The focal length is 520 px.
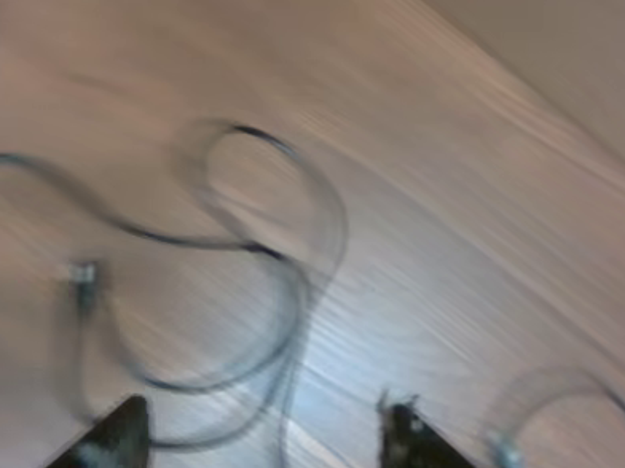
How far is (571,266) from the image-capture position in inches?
19.31

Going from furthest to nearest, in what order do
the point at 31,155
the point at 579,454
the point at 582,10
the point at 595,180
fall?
1. the point at 595,180
2. the point at 579,454
3. the point at 582,10
4. the point at 31,155

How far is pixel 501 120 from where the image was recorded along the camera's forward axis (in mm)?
500

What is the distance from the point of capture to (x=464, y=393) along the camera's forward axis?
0.44m

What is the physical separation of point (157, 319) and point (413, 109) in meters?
0.29

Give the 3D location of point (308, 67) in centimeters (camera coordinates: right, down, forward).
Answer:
(-0.4, -14.7, 46.0)

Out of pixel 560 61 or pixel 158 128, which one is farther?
pixel 560 61

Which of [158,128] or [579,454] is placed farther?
[579,454]

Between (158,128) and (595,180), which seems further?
(595,180)

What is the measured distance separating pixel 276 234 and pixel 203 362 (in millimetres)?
117

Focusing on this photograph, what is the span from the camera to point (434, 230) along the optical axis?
1.517 feet

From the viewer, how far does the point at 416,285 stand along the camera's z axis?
44.9cm

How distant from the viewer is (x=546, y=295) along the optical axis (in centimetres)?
47.9

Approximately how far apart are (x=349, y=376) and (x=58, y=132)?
0.997 ft

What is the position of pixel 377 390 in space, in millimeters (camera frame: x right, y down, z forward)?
(52, 128, 424)

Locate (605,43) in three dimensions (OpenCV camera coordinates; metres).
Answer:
(0.234, -0.153, 0.434)

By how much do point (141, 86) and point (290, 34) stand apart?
140 mm

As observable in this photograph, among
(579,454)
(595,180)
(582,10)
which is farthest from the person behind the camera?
(595,180)

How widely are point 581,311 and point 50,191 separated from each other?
46.8cm

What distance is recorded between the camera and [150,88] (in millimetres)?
422

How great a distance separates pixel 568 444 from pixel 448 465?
464 millimetres

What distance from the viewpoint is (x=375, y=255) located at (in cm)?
44.4

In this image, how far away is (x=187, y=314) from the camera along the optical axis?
0.40 metres
